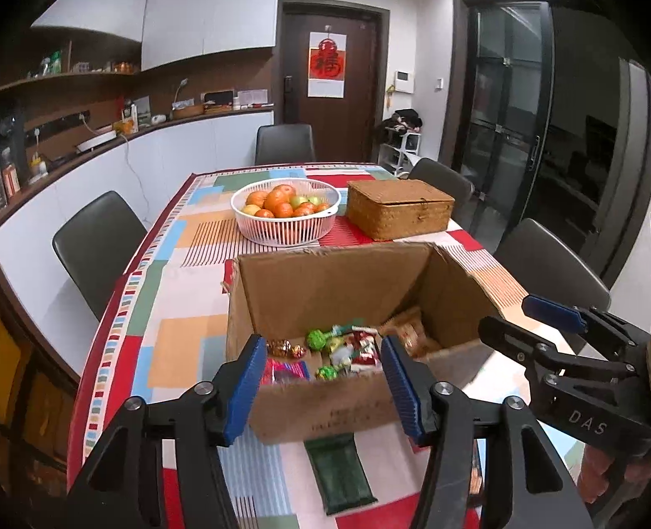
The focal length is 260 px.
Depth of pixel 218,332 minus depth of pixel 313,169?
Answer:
approximately -26.4 inches
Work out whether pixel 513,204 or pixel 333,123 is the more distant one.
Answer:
pixel 333,123
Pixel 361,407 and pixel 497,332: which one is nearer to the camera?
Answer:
pixel 497,332
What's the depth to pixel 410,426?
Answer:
approximately 2.7 inches
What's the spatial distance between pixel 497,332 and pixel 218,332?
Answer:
approximately 13.5 inches
